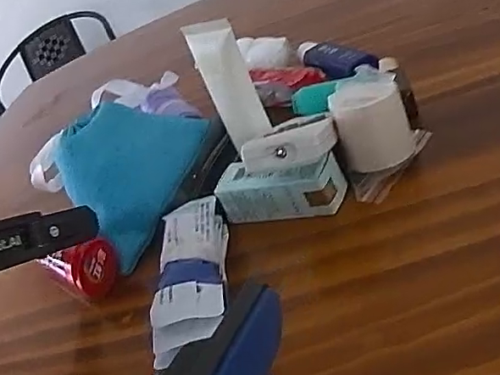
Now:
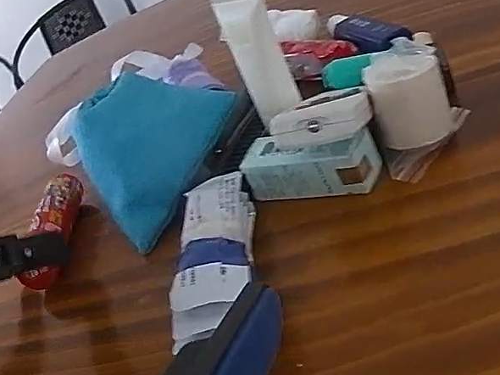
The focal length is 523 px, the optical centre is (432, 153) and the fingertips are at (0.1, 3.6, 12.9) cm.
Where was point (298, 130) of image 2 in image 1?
[267, 156]
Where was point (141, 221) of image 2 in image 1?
[122, 243]
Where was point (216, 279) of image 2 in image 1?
[191, 297]
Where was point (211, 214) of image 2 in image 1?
[187, 236]
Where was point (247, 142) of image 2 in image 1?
[221, 167]
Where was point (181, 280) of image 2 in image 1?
[160, 298]
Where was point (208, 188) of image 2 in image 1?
[185, 212]
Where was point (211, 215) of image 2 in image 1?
[187, 237]
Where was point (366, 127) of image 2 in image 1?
[331, 152]
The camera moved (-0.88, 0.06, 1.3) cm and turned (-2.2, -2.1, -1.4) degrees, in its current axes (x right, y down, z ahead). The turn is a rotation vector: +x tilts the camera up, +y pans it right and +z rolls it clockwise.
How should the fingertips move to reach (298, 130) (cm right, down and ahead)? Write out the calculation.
In image 1: (267, 156)
Lens distortion: too large to triangulate
Estimated depth ≈ 21.4 cm
Right of the camera = (x − centre x) × depth ÷ focal length = (298 − 432) × 21.4 ÷ 523 = -5.5 cm
Down from the camera = (y − centre y) × depth ÷ focal length = (130 − 153) × 21.4 ÷ 523 = -0.9 cm
Offset = (right, down, depth) − fingertips = (-5.5, -0.9, 21.4) − (0.1, 3.6, 12.9) = (-5.6, -4.5, 8.5) cm
Is that point where the fingertips would close? no
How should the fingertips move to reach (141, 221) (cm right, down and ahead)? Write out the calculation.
In image 1: (122, 243)
Lens distortion: too large to triangulate
Estimated depth ≈ 25.4 cm
Right of the camera ≈ -16.0 cm
Down from the camera ≈ 3.7 cm
Offset = (right, down, depth) − fingertips = (-16.0, 3.7, 25.4) − (0.1, 3.6, 12.9) = (-16.1, 0.1, 12.5) cm
Is that point where the fingertips would close? no
